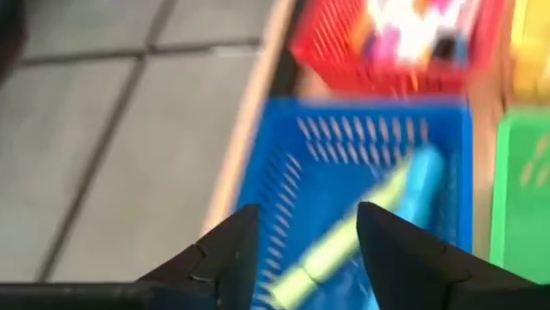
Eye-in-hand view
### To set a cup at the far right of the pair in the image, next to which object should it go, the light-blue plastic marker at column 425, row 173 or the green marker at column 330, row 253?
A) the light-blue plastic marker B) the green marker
A

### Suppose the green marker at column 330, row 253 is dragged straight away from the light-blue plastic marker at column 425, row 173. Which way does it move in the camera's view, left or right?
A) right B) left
B

